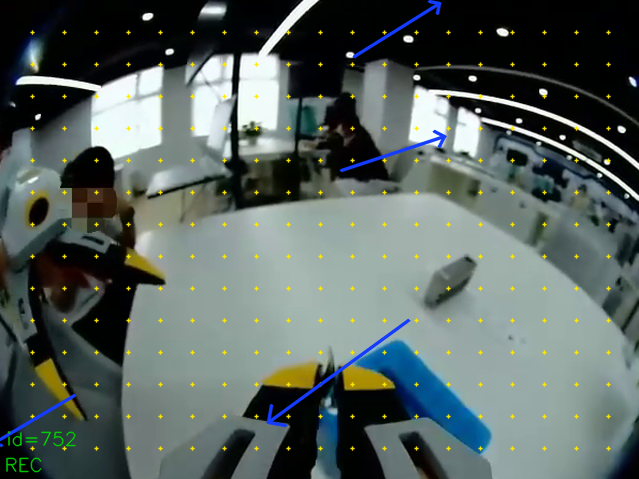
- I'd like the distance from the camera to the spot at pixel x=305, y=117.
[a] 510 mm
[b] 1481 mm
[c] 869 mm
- b
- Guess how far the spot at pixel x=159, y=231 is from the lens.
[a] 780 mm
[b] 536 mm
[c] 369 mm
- b
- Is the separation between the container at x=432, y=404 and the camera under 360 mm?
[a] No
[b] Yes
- b
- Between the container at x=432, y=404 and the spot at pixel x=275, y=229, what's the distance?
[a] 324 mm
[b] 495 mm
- b
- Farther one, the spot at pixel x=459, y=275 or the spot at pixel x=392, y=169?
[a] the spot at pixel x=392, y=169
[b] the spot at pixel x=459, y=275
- a
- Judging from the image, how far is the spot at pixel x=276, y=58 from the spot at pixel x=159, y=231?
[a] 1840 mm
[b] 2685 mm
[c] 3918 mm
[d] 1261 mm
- c
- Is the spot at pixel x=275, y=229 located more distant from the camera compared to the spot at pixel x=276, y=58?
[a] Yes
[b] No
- b
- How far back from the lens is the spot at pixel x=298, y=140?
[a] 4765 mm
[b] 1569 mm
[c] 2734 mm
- b
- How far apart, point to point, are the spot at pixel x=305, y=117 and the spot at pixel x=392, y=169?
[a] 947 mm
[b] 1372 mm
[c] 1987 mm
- a
